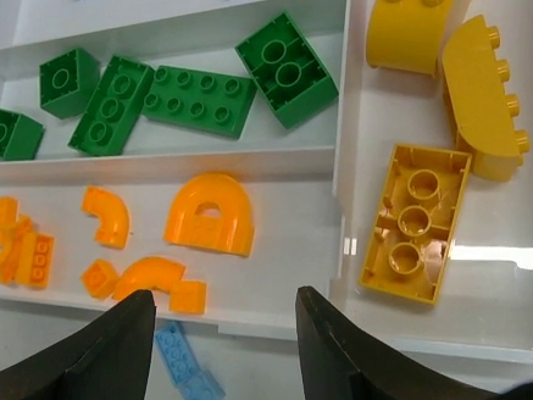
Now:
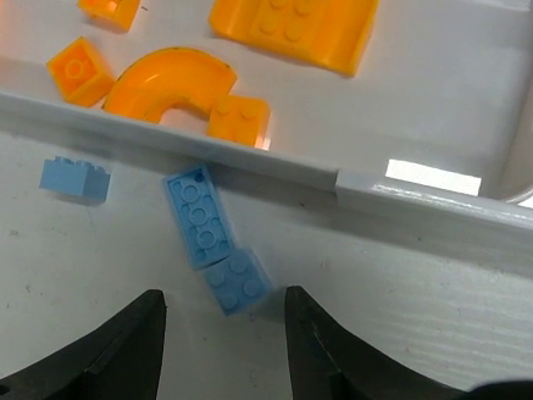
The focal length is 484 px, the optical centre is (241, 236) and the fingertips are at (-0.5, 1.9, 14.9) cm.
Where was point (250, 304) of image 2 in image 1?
out of view
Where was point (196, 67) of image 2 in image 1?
[161, 266]
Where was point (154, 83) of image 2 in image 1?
[139, 279]
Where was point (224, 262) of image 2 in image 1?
[193, 381]
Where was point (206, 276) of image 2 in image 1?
[182, 392]
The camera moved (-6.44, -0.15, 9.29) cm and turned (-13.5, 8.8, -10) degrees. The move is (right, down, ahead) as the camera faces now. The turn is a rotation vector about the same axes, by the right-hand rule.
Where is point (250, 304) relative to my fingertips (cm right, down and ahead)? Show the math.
Same point in image 1: out of view, so can't triangulate
Depth by eye: about 14.7 cm
Right of the camera = (x - centre x) * depth / focal length = (250 - 241) * 14.7 / 484 = 0.3 cm
Down from the camera = (y - centre y) * depth / focal length = (304 - 236) * 14.7 / 484 = 2.1 cm
Offset = (right, down, depth) - fingertips = (0.3, 2.1, 14.7) - (-0.5, 1.9, 14.9) = (0.8, 0.2, -0.2) cm
Between the fingers? yes
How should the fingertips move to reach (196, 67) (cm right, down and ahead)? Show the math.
Same point in image 1: (161, 266)
Lens distortion: small
With the camera's turn undone = (161, 266) rotated by (13.5, -8.8, 10) degrees = (86, 128)
Shift in x = 86 - 196 = -110 px
Pixels from centre = 86 - 241 = -155 px
Depth = (focal length * move right - pixels from centre * move ahead) / shift = (484 * (-6.44) - (-155) * 9.29) / (-110) = (-3116.96 - (-1439.95)) / (-110) = -1677.01 / (-110) = 15.2 cm
Right of the camera = (x - centre x) * depth / focal length = (196 - 241) * 15.2 / 484 = -1.4 cm
Down from the camera = (y - centre y) * depth / focal length = (67 - 236) * 15.2 / 484 = -5.3 cm
Offset = (right, down, depth) - fingertips = (-1.4, -5.3, 15.2) - (-0.5, 1.9, 14.9) = (-0.9, -7.2, 0.3) cm
Between the fingers? no
